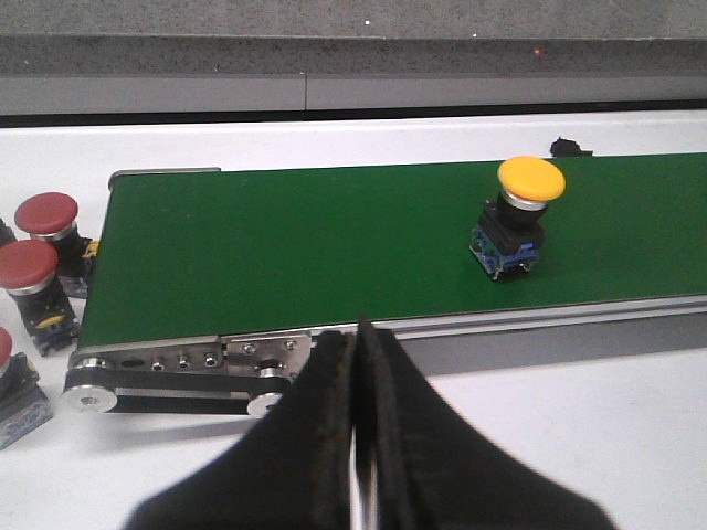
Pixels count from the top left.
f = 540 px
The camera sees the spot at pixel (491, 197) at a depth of 41.5 centimeters.
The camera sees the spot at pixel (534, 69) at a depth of 58.6 centimeters.
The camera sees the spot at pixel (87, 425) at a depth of 33.8 centimeters.
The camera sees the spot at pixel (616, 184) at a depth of 43.9 centimeters.
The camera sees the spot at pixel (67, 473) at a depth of 31.8 centimeters.
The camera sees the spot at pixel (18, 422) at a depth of 31.9 centimeters.
